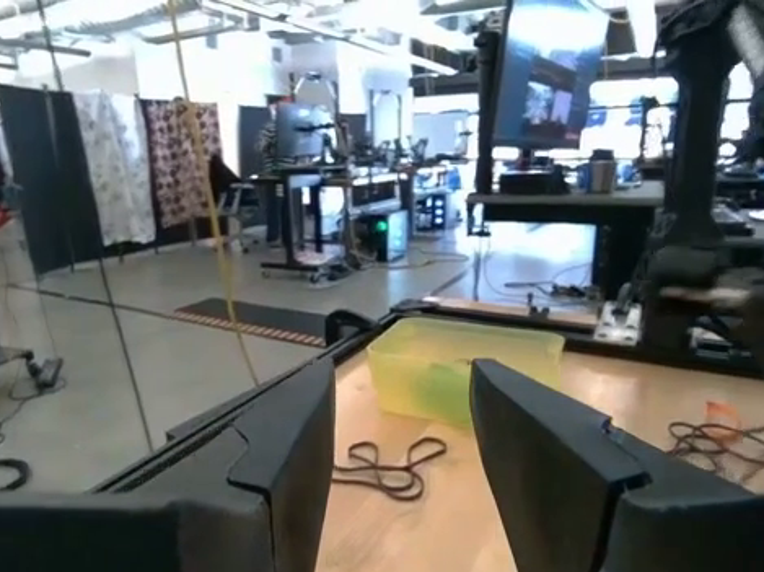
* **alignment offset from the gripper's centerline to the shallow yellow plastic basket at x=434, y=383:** Right by 6.4 cm and down by 19.8 cm.
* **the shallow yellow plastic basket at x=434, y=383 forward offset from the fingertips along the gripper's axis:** 35.9 cm.
